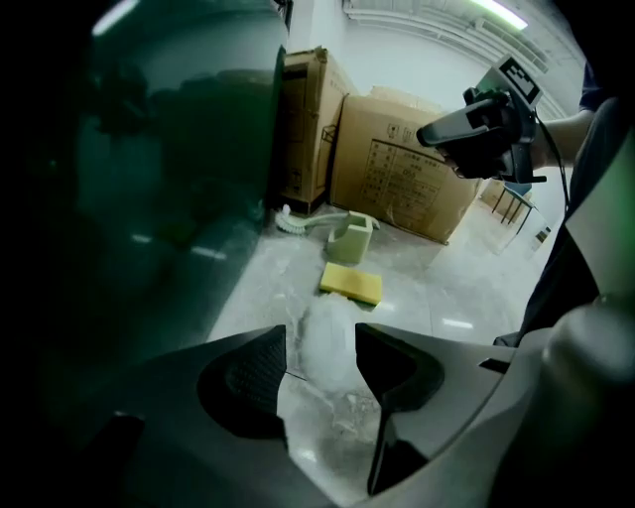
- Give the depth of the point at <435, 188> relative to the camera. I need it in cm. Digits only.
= 42.4
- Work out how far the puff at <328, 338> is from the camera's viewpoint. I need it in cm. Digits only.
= 22.4
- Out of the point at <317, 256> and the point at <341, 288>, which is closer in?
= point at <341, 288>
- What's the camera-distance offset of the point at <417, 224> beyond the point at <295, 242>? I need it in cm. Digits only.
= 8.1
